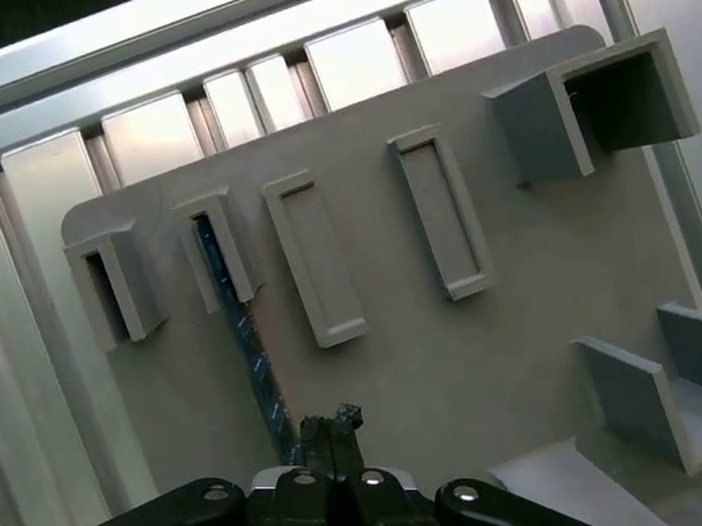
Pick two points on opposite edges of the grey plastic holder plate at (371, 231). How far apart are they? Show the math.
Real size: about 20.7 cm
Edges: (124, 395), (659, 202)
Size in pixels = sqrt((659 - 124)^2 + (395 - 202)^2) = 569 px
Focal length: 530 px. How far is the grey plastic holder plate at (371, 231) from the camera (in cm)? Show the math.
Distance from the camera = focal length * real size / size in pixels = 530 * 20.7 / 569 = 19.3 cm
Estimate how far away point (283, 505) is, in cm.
10.1
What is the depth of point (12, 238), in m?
0.195
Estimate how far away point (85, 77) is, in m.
0.194
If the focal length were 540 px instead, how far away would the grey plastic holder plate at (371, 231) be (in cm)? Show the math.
Distance from the camera = focal length * real size / size in pixels = 540 * 20.7 / 569 = 19.6 cm
